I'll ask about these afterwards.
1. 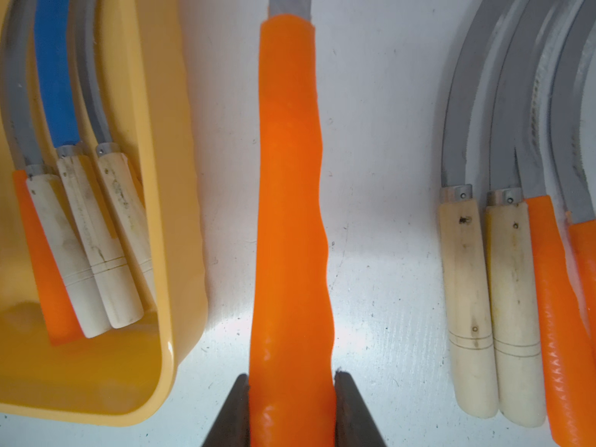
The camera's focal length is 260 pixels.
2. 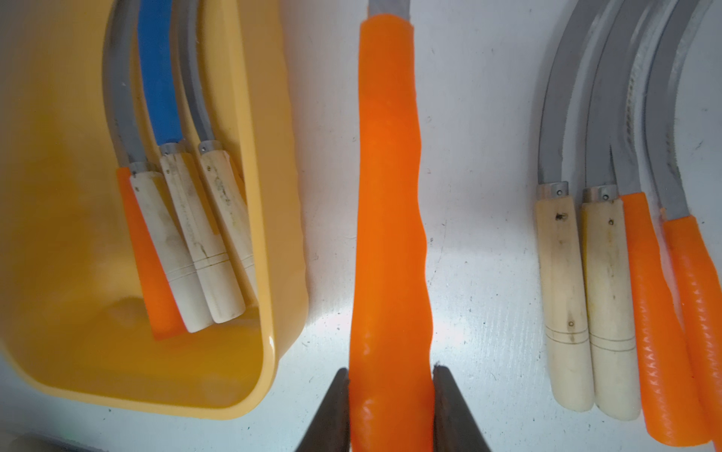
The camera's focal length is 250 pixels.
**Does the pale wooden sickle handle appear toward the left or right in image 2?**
right

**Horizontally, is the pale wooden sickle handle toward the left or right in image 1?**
right

